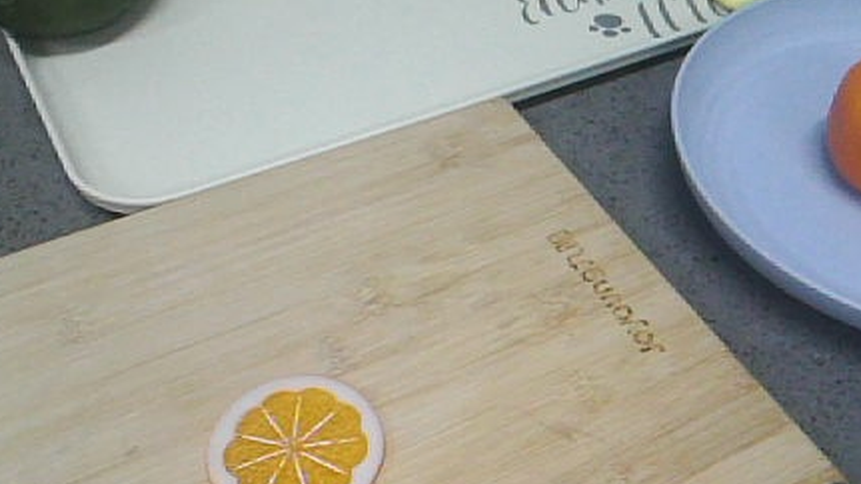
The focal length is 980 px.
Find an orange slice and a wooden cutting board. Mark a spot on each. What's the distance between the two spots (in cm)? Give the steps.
Orange slice: pixel (294, 451), depth ~ 32.3 cm
Wooden cutting board: pixel (592, 473), depth ~ 32.8 cm
Difference across the image ~ 9.9 cm
Depth difference = 32.8 - 32.3 = 0.5 cm
Straight-line distance = sqrt(difference across the image**2 + depth difference**2) = sqrt(9.9**2 + 0.5**2) = 9.9 cm
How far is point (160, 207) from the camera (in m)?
0.389
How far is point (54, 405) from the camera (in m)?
0.331
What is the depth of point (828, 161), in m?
0.445
